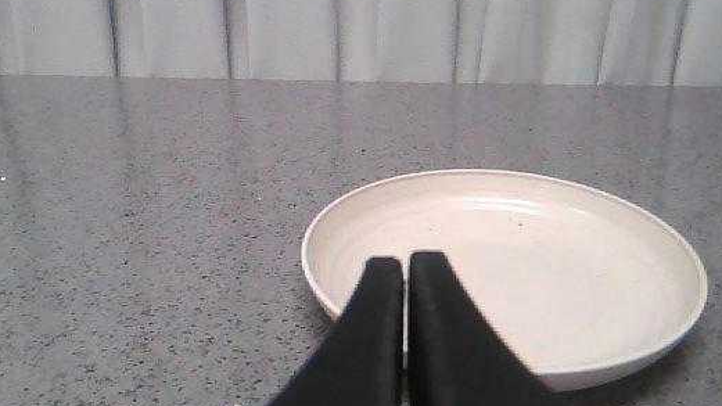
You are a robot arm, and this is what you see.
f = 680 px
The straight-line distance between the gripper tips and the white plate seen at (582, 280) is 10.2 in.
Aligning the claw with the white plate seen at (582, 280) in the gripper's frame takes 3.8 in right and 5.2 in down.
